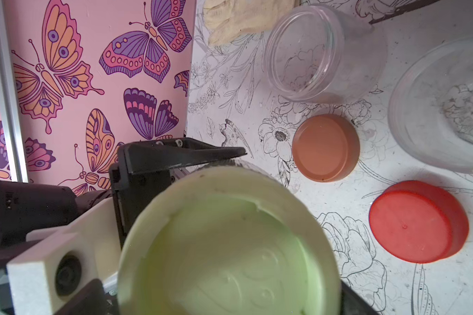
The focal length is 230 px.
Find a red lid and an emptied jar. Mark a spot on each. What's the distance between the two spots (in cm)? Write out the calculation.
Red lid: pixel (418, 220), depth ~ 21.3 cm
Emptied jar: pixel (326, 51), depth ~ 19.8 cm
Offset across the image ~ 16.5 cm
Depth offset = 21.3 - 19.8 = 1.5 cm
Total distance = sqrt(offset across the image**2 + depth offset**2) = sqrt(16.5**2 + 1.5**2) = 16.6 cm
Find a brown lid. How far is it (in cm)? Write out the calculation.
Pixel: (326, 141)
Opposite edges: (292, 148), (359, 148)
Size in pixels = 359 - 292 = 67 px
True size ~ 8.2 cm
Depth = focal length * true size / size in pixels = 230 * 8.2 / 67 = 28.1 cm
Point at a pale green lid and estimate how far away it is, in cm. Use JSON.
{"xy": [231, 282], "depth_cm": 8.5}
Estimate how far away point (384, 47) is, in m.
0.250
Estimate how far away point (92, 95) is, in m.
0.580
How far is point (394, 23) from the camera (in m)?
0.241
